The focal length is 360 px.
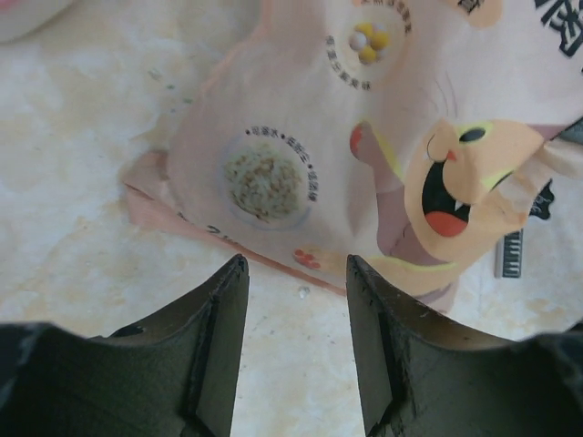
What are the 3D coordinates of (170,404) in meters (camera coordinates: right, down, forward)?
(-0.023, 0.033, 0.064)

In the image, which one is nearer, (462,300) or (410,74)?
(410,74)

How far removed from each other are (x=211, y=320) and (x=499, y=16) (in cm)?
12.7

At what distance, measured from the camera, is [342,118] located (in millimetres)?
149

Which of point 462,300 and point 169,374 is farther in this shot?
point 462,300

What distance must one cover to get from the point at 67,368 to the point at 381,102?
0.433ft

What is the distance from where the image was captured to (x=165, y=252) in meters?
0.228

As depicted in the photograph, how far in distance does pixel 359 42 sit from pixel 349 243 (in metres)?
0.086

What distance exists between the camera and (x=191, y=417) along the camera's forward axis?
7.4 centimetres

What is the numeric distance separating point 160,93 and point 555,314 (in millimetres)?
401

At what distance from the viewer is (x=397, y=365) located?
73mm

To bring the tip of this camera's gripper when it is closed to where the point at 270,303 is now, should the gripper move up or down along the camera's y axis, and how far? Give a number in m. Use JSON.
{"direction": "down", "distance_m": 0.040}

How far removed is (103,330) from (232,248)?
0.304ft

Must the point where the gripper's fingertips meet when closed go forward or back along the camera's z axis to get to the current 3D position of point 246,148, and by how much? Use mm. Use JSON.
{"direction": "forward", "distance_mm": 19}

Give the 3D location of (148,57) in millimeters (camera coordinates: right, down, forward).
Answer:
(-94, -103, 224)

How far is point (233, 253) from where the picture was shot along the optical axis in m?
0.242

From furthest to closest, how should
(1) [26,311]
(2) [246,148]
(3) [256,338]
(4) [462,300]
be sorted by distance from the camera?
(4) [462,300]
(3) [256,338]
(1) [26,311]
(2) [246,148]

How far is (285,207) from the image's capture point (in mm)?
174

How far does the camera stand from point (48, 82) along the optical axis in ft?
0.678

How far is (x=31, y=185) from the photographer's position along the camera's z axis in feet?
0.669

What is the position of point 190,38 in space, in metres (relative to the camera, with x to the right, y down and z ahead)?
(-0.069, -0.119, 0.233)

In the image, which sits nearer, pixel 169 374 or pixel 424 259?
pixel 169 374

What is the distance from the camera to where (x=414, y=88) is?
0.423 feet

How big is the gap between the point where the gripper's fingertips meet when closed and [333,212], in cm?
3.2

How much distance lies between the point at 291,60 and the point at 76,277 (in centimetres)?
17.6

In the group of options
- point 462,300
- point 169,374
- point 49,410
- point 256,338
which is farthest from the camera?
point 462,300

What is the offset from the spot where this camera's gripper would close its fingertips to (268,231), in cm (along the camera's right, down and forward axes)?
(-1.6, -1.2, 4.0)
